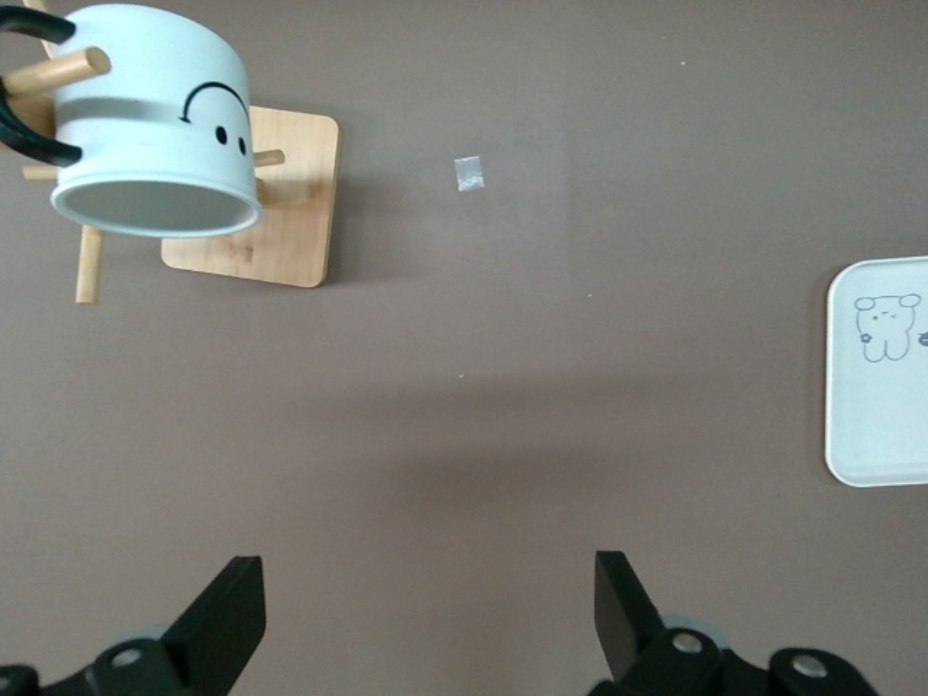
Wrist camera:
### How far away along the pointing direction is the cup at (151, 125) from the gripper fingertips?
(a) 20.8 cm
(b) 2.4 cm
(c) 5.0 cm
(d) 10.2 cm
d

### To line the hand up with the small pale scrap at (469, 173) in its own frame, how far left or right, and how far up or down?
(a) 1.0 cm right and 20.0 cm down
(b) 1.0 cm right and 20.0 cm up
b

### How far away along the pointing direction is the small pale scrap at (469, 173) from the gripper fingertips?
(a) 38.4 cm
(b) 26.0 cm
a

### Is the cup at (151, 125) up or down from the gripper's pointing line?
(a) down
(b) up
b

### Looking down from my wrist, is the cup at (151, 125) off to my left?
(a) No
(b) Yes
b

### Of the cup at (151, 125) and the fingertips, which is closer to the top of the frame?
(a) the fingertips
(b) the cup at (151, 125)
b

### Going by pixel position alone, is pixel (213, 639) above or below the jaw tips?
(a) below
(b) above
a

